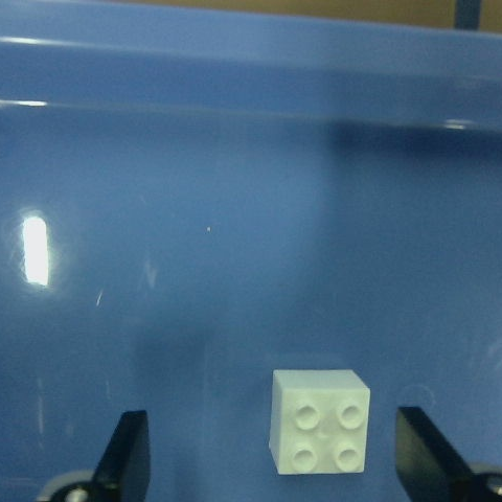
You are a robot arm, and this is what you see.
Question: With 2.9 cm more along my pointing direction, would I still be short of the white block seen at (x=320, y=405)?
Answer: no

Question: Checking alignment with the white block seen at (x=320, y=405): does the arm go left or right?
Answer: right

